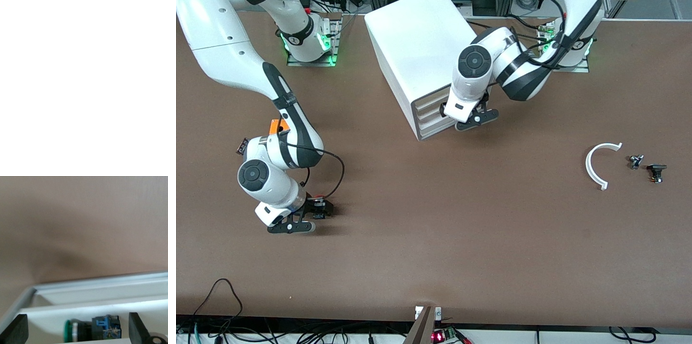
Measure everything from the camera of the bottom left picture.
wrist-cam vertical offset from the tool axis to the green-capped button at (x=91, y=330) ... down by 2.2 inches
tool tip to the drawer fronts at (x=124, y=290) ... 6.2 inches
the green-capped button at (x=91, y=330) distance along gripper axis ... 3.0 inches
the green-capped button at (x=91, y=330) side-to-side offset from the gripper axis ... right by 0.5 inches
